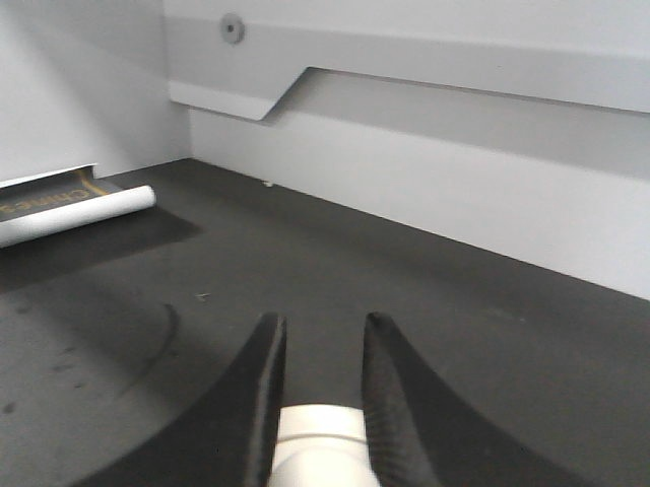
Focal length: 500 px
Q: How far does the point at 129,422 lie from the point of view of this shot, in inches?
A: 16.9 in
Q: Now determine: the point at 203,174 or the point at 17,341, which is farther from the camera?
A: The point at 203,174
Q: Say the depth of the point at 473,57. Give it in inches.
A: 26.3 in
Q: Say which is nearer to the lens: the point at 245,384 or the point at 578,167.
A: The point at 245,384
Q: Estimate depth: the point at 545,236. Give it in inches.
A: 28.1 in
